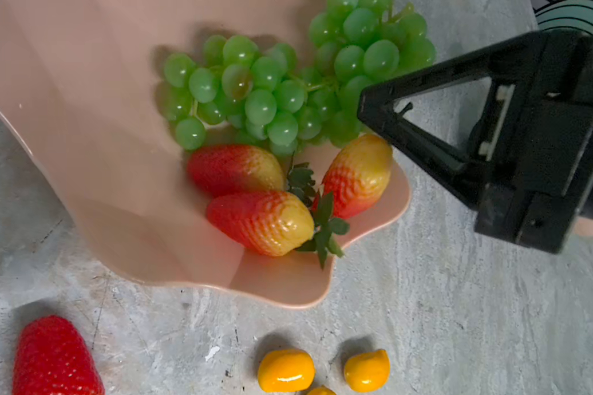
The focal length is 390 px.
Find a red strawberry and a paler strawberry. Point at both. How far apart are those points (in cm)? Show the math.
Red strawberry: pixel (224, 168), depth ≈ 23.0 cm
Paler strawberry: pixel (358, 177), depth ≈ 21.1 cm
Offset across the image ≈ 7.5 cm
Depth offset = 23.0 - 21.1 = 1.9 cm
Straight-line distance = sqrt(offset across the image^2 + depth offset^2) = sqrt(7.5^2 + 1.9^2) = 7.7 cm
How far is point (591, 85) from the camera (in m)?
0.13
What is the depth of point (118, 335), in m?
0.22
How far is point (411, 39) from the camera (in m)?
0.22
